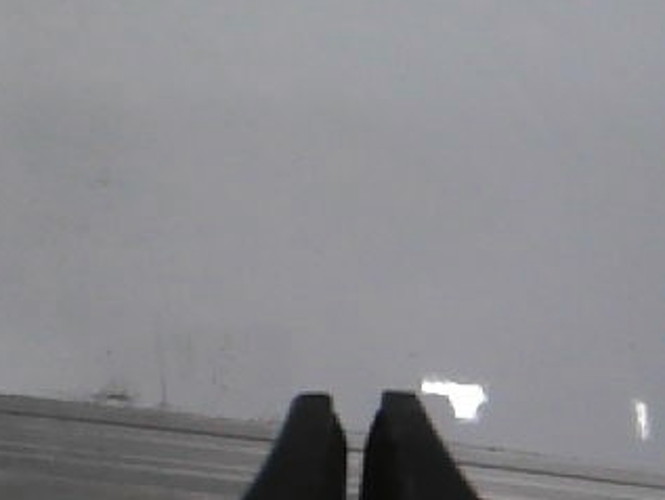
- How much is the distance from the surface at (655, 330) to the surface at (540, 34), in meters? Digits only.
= 0.05
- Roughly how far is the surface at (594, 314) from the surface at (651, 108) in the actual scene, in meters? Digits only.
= 0.04
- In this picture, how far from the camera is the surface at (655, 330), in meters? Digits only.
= 0.17
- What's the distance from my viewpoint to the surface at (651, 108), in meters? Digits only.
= 0.17
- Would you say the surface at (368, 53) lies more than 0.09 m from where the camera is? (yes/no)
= Yes.
